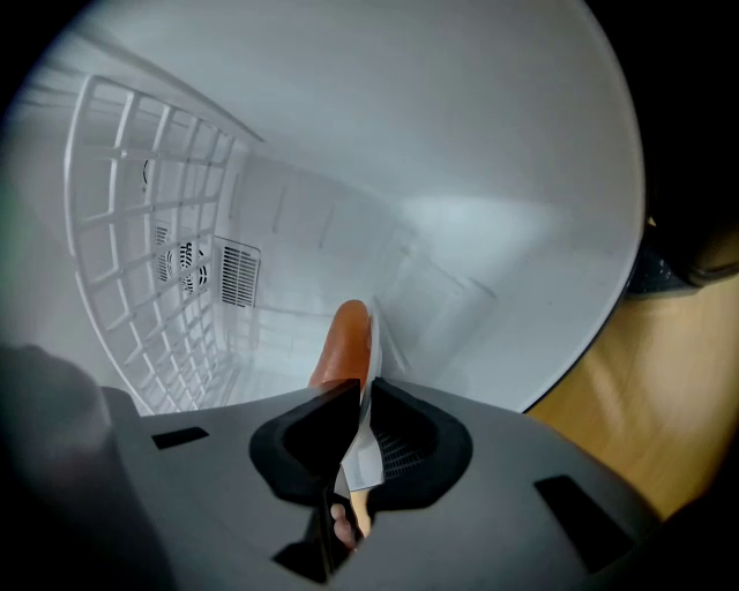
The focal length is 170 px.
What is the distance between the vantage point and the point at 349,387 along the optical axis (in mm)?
92

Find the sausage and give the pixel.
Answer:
[342, 345]

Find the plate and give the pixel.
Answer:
(373, 348)

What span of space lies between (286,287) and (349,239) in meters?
0.109

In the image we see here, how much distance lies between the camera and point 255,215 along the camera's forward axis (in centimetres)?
17.9

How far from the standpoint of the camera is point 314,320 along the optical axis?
261mm

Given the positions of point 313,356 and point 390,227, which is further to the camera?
point 313,356

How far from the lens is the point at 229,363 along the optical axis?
0.868ft

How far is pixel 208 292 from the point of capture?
19.7cm

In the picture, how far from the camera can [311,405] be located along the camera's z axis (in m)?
0.068

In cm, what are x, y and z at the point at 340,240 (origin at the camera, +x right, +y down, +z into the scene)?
(-3.5, -6.6, 20.9)

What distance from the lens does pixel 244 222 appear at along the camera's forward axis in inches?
7.07

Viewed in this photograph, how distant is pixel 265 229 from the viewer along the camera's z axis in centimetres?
18.9

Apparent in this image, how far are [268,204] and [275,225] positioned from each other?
2.6cm

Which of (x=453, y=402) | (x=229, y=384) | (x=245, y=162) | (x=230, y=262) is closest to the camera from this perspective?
(x=453, y=402)

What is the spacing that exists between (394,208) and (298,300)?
17.8cm

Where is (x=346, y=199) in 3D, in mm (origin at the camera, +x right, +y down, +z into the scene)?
(-24, -109, 186)

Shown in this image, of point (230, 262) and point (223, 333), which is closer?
point (230, 262)

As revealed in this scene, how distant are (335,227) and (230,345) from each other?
0.916ft
